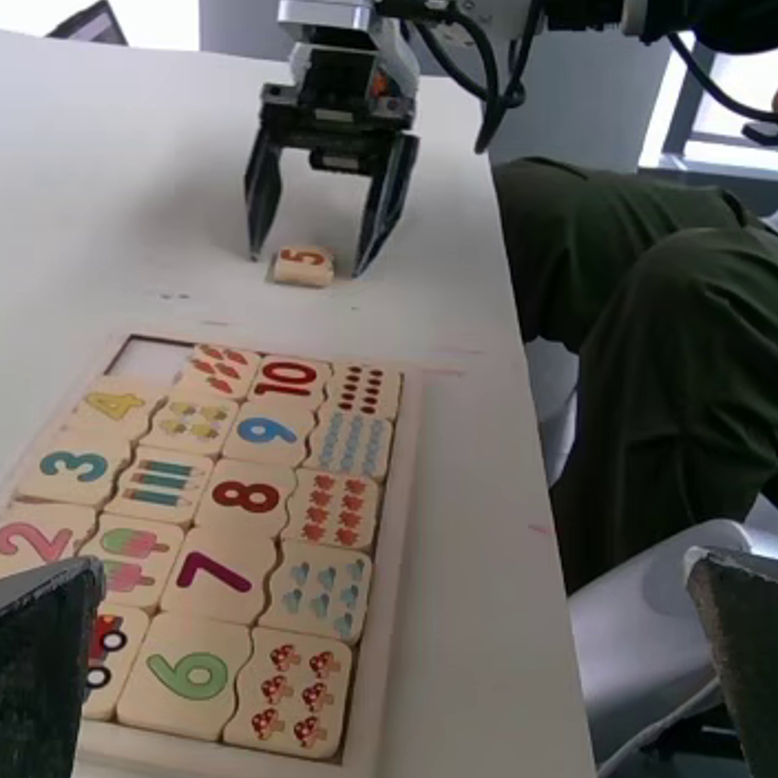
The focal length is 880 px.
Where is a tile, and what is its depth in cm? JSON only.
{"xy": [180, 690], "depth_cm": 22.1}
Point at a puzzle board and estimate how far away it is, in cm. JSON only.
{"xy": [235, 480], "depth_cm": 28.9}
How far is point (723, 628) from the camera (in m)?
0.096
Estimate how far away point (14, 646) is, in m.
0.076
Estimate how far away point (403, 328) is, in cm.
39.2
